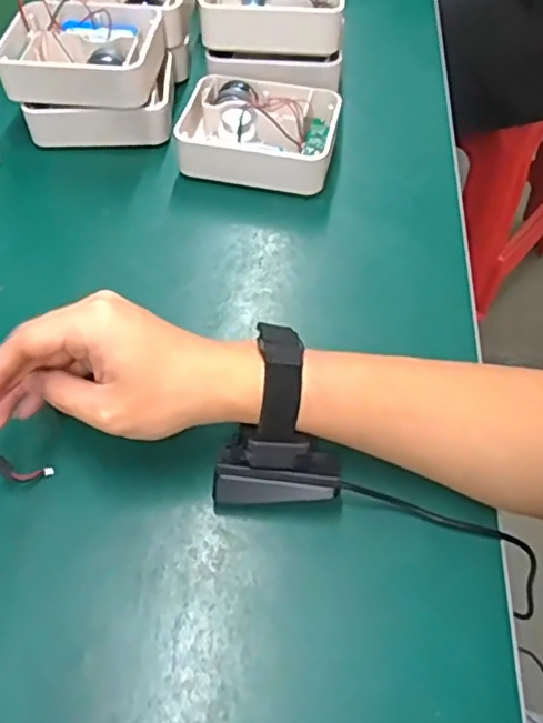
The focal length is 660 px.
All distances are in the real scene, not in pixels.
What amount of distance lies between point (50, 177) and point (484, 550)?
0.439 metres

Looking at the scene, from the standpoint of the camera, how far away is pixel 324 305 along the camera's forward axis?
490 millimetres

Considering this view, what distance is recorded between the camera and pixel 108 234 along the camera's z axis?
1.716ft

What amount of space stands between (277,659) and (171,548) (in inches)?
3.14

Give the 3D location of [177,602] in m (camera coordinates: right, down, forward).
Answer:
(-0.052, 0.129, 0.367)

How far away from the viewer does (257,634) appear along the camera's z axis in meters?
0.363

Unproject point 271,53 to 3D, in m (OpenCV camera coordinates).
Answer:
(0.000, -0.277, 0.569)

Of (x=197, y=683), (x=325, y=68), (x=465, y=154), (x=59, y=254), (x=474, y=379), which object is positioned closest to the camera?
(x=197, y=683)

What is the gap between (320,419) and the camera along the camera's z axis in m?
0.375

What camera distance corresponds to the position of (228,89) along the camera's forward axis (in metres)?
0.553

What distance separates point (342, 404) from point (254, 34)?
0.371 m

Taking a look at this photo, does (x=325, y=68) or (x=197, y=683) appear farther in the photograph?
(x=325, y=68)

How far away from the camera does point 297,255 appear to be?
510mm

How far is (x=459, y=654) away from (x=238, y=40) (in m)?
0.498

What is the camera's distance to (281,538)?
0.389m

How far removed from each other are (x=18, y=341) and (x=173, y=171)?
10.41 inches

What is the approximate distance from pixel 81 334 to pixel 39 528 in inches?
4.99

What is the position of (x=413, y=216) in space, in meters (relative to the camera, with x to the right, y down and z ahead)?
(0.117, -0.121, 0.543)

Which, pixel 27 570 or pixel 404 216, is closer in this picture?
pixel 27 570

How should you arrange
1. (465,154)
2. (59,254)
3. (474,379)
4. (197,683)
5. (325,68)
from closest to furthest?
(197,683), (474,379), (59,254), (325,68), (465,154)

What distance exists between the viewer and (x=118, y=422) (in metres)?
0.353

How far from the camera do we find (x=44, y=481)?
397mm

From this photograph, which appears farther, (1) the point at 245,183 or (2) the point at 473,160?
(2) the point at 473,160
